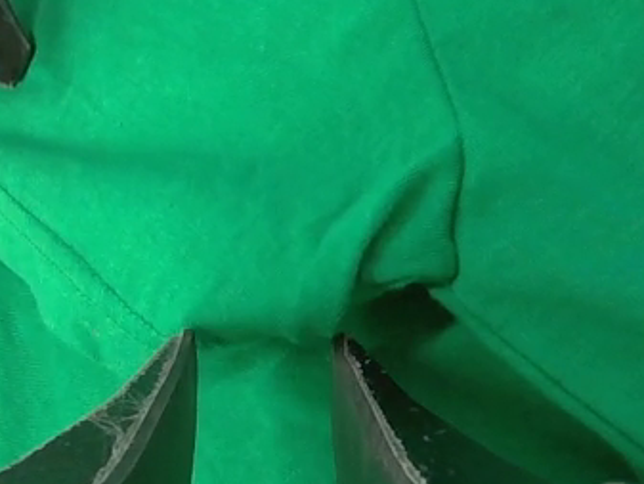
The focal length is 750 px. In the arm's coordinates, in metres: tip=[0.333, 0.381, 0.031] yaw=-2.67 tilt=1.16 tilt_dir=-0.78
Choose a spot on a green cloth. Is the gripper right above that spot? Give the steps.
Green cloth: at (536, 60)
Spot straight below the gripper: (304, 361)
Offset right in the image ~ 0.055 m
Offset up in the image ~ 0.051 m
Image right, in the arm's axes = (cos(yaw), sin(yaw)) = (cos(-2.67), sin(-2.67)) = (-0.891, -0.454)
Image up, in the arm's axes = (-sin(yaw), cos(yaw)) = (0.454, -0.891)
Move = offset right * image right + offset up * image up = 0.055 * (-0.891, -0.454) + 0.051 * (0.454, -0.891) = (-0.026, -0.070) m
Goal = tip + move = (0.333, 0.381) + (-0.026, -0.070) = (0.307, 0.311) m
Length of the move = sqrt((-0.026)**2 + (-0.070)**2) = 0.075 m
Lined up (within 0.02 m)? 0.075 >= 0.02, so no
